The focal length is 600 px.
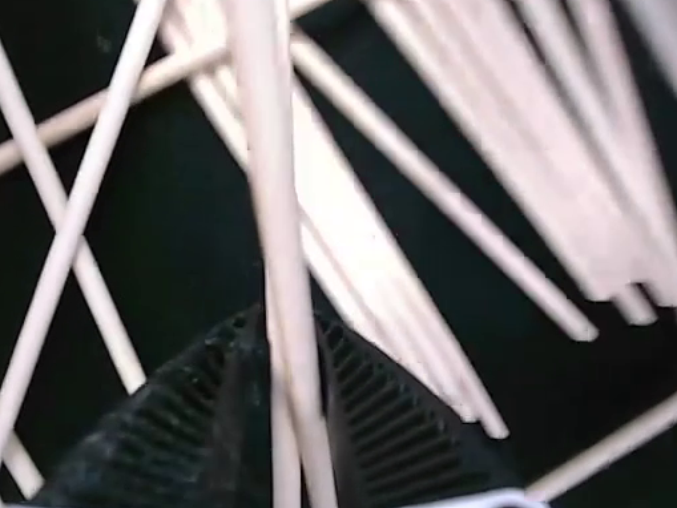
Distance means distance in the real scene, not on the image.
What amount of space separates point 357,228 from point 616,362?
0.297 feet

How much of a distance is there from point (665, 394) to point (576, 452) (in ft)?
0.108

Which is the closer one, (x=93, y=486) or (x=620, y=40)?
(x=93, y=486)

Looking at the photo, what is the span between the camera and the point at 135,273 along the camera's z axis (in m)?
0.166

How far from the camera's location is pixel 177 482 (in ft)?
0.281

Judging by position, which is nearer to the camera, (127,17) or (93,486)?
(93,486)

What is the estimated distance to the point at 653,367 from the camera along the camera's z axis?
0.188 metres

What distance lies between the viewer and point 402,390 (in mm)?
106

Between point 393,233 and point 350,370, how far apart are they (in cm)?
6.7

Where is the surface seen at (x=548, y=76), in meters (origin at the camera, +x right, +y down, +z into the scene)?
(0.058, -0.049, 0.170)

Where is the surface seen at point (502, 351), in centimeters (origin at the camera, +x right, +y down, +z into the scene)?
(4.9, 2.9, 18.2)

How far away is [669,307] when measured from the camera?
186mm

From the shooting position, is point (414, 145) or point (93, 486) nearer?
point (93, 486)

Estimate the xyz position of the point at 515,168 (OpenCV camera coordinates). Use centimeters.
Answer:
(5.0, -2.4, 17.2)

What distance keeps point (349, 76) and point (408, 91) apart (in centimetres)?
1.7

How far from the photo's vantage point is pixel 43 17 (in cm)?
15.5

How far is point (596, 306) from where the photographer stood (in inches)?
7.21

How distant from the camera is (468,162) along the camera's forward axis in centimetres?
17.3

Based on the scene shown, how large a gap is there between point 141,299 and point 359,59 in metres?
0.090

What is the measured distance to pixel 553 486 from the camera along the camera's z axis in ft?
0.614

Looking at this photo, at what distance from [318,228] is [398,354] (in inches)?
1.71
